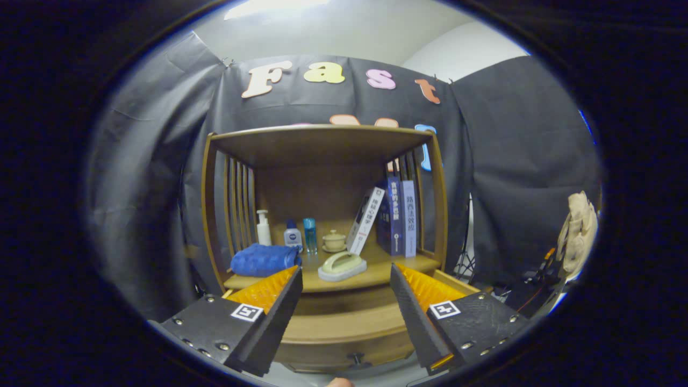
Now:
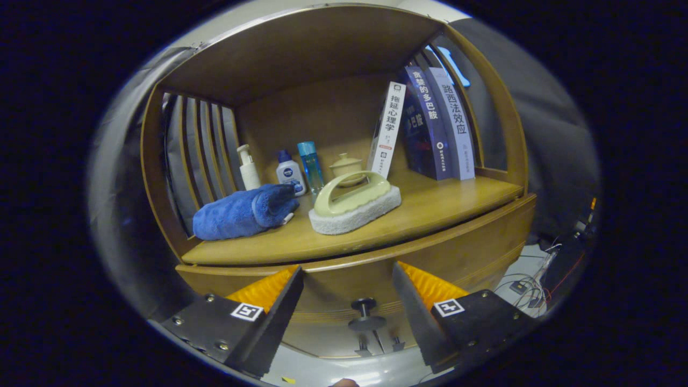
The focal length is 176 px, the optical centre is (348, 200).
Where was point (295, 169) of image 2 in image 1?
[298, 235]
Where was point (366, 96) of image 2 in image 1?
[357, 185]
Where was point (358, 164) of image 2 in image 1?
[343, 240]
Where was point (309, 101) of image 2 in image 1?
[315, 182]
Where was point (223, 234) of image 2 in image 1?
[259, 273]
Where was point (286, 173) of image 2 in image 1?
[291, 237]
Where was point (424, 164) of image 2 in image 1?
[386, 244]
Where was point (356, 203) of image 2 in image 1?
[344, 268]
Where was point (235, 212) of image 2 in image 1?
[272, 264]
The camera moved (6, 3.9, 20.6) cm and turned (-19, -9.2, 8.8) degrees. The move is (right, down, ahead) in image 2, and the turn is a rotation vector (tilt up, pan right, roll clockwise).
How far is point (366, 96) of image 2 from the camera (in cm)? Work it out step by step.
Match in image 1: (357, 185)
Lens distortion: too large to triangulate
Depth by eye: about 42.2 cm
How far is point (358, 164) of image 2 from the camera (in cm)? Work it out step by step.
Match in image 1: (343, 240)
Lens distortion: too large to triangulate
Depth by eye: about 38.3 cm
